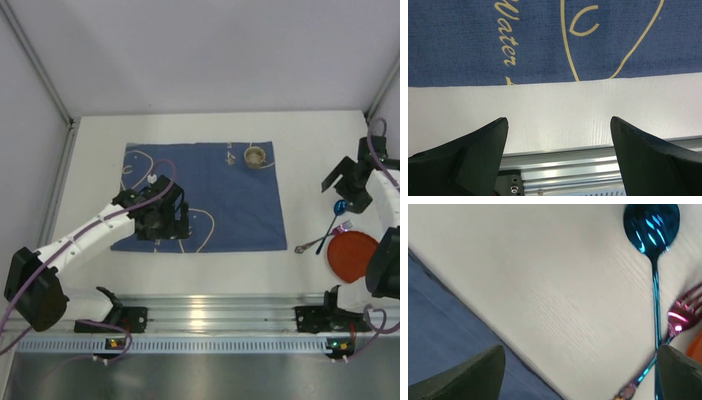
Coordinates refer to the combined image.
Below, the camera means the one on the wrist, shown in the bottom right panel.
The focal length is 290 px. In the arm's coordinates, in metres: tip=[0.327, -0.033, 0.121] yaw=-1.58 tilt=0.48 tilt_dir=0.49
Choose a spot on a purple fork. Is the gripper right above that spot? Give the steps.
Purple fork: pixel (680, 313)
Spot straight below the gripper: (612, 278)
Error right in the image ≈ 0.058 m
Error up in the image ≈ -0.024 m
Image right, in the arm's axes = (cos(yaw), sin(yaw)) = (cos(-1.58), sin(-1.58)) = (-0.009, -1.000)
Image up, in the arm's axes = (-sin(yaw), cos(yaw)) = (1.000, -0.009)
Move = error right × image right + error up × image up = 0.058 × (-0.009, -1.000) + (-0.024) × (1.000, -0.009) = (-0.025, -0.058) m
Goal = tip + move = (0.327, -0.033) + (-0.025, -0.058) = (0.302, -0.091) m
Distance to move = √((-0.025)² + (-0.058)²) = 0.063 m
Lined up (within 0.02 m)? 0.063 ≥ 0.02, so no
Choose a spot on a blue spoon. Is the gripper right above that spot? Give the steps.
Blue spoon: pixel (652, 222)
Spot straight below the gripper: (612, 278)
Error right in the image ≈ 0.028 m
Error up in the image ≈ 0.051 m
Image right, in the arm's axes = (cos(yaw), sin(yaw)) = (cos(-1.58), sin(-1.58)) = (-0.009, -1.000)
Image up, in the arm's axes = (-sin(yaw), cos(yaw)) = (1.000, -0.009)
Move = error right × image right + error up × image up = 0.028 × (-0.009, -1.000) + 0.051 × (1.000, -0.009) = (0.051, -0.028) m
Goal = tip + move = (0.327, -0.033) + (0.051, -0.028) = (0.378, -0.061) m
Distance to move = √(0.051² + (-0.028)²) = 0.058 m
Lined up (within 0.02 m)? 0.058 ≥ 0.02, so no
